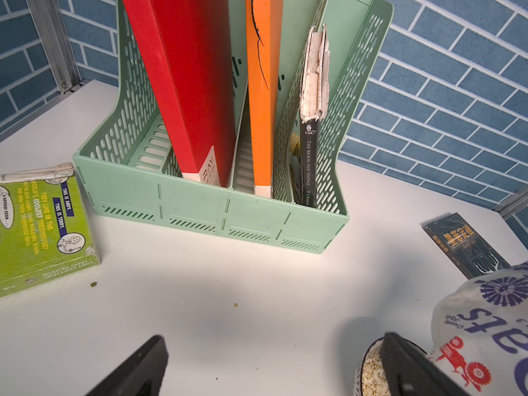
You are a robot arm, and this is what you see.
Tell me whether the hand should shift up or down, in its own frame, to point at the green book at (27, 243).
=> Down.
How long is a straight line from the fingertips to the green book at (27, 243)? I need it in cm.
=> 28.1 cm.
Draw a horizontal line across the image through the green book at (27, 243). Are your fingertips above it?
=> No.
